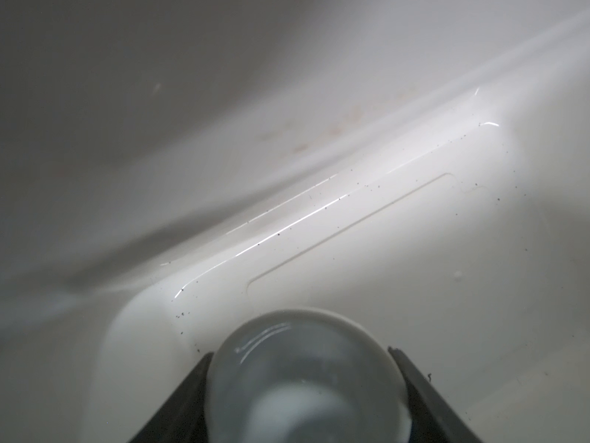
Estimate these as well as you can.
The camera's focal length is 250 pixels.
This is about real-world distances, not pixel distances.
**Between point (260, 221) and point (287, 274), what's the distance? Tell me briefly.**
Around 0.04 meters.

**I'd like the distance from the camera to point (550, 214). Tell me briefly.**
Around 0.19 meters.

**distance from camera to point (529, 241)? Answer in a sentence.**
Its depth is about 0.19 meters.

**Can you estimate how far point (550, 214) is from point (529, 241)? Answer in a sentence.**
I'd say 0.03 meters.

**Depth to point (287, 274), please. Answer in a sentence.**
That's 0.18 meters.

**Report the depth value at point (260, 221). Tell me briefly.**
Around 0.18 meters.

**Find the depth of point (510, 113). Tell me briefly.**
0.19 meters or so.

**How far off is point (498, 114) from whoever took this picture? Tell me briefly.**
Depth: 0.18 meters.

